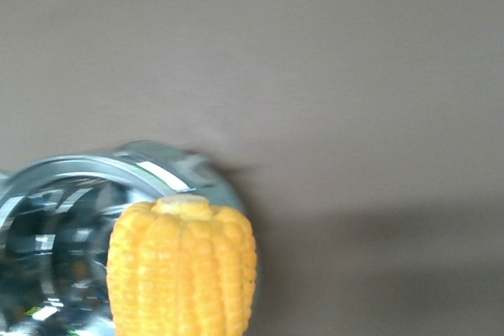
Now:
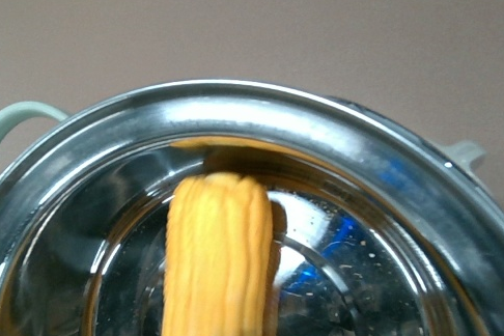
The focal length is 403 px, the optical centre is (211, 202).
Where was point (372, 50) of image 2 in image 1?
[182, 81]
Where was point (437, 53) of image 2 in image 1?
[217, 79]
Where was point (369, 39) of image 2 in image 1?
[179, 75]
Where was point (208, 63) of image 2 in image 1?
[87, 102]
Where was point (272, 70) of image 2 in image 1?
[126, 101]
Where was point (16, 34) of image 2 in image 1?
out of view
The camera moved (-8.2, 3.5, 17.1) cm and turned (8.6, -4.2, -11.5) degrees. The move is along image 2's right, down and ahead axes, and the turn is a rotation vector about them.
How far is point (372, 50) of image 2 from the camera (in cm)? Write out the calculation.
Match in image 1: (182, 81)
Lens distortion: small
Corrected for the turn = (182, 81) rotated by (-8.6, 4.2, 11.5) degrees = (230, 144)
Shift in x = 230 − 372 = -142 px
Pixels from centre = 230 − 211 = 19 px
Depth = (focal length × move right − pixels from centre × move ahead) ÷ shift = (403 × (-8.2) − 19 × 17.1) ÷ (-142) = (-3304.6 − 324.9) ÷ (-142) = -3629.5 ÷ (-142) = 25.6 cm
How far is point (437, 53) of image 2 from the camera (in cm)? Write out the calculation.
Match in image 1: (217, 79)
Lens distortion: small
Corrected for the turn = (217, 79) rotated by (-8.6, 4.2, 11.5) degrees = (264, 148)
Shift in x = 264 − 437 = -173 px
Pixels from centre = 264 − 211 = 53 px
Depth = (focal length × move right − pixels from centre × move ahead) ÷ shift = (403 × (-8.2) − 53 × 17.1) ÷ (-173) = (-3304.6 − 906.3) ÷ (-173) = -4210.9 ÷ (-173) = 24.3 cm
